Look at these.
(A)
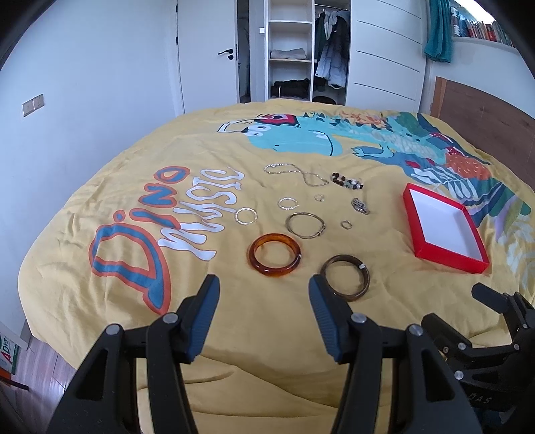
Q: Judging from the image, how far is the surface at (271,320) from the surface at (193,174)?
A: Going straight from the surface at (271,320) to the surface at (193,174) covers 0.391 m.
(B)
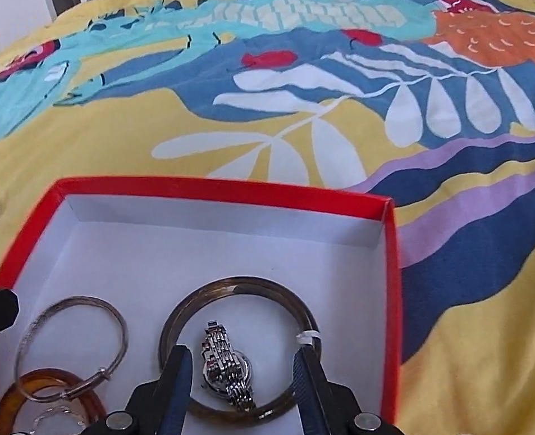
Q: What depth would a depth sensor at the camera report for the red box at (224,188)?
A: The distance between the lens and the red box at (224,188) is 0.180 m.
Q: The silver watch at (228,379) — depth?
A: Relative to the camera, the silver watch at (228,379) sits at a depth of 0.140 m.
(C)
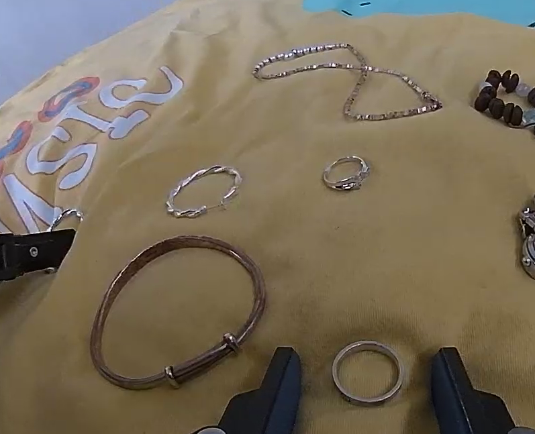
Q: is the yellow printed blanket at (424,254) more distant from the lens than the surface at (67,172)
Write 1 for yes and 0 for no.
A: 0
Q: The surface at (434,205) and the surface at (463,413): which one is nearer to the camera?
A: Of the surface at (434,205) and the surface at (463,413), the camera is closer to the surface at (463,413).
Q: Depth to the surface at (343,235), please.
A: Along the camera's viewing axis, the surface at (343,235) is 0.144 m out.
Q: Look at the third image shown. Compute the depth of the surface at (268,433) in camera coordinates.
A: The estimated depth of the surface at (268,433) from the camera is 0.078 m.
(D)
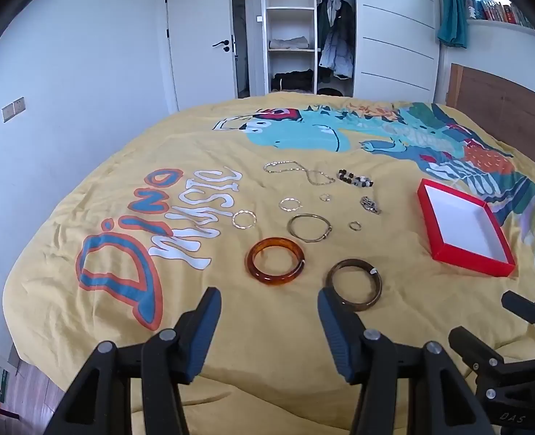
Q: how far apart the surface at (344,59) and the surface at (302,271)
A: From the surface at (344,59) to the surface at (302,271) it is 1.680 m.
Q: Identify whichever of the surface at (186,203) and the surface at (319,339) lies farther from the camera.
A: Depth comparison of the surface at (186,203) and the surface at (319,339): the farther is the surface at (186,203).
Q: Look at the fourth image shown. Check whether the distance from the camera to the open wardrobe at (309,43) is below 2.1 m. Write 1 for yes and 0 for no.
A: 1
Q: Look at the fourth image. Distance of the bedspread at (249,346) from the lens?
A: The bedspread at (249,346) is at a depth of 0.203 m.
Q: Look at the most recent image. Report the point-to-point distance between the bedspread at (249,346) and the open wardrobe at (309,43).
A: The distance separating the bedspread at (249,346) and the open wardrobe at (309,43) is roughly 1.895 m.
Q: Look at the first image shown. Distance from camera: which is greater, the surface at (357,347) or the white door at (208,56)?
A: Seen from the camera, of the surface at (357,347) and the white door at (208,56) the further one is the white door at (208,56).
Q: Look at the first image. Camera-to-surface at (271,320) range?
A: The surface at (271,320) sits 0.225 m from the camera.
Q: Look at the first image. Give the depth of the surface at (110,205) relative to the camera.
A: By my estimate, the surface at (110,205) is 0.402 m from the camera.
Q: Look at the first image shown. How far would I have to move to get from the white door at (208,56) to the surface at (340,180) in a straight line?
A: The direct distance between the white door at (208,56) and the surface at (340,180) works out to 1.986 m.
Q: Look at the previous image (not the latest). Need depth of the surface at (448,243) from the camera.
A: The camera's distance to the surface at (448,243) comes out to 0.127 m.
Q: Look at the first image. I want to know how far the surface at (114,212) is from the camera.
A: The picture puts the surface at (114,212) at a depth of 0.379 m.
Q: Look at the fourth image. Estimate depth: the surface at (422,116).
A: The camera is separated from the surface at (422,116) by 0.914 m.
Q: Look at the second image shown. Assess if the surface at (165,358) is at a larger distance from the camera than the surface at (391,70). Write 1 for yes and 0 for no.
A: 0
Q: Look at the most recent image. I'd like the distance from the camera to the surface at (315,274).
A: Looking through the camera, the surface at (315,274) is about 0.276 m away.
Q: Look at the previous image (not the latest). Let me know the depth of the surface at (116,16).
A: In camera coordinates, the surface at (116,16) has a depth of 1.499 m.
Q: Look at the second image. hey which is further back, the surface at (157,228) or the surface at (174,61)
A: In terms of distance to the camera, between the surface at (157,228) and the surface at (174,61) the larger belongs to the surface at (174,61).
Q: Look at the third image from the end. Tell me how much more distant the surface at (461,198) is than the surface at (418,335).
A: Behind the surface at (418,335), at a greater camera distance, sits the surface at (461,198), by 0.051 m.
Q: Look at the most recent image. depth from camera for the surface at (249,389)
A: The camera is separated from the surface at (249,389) by 0.167 m.
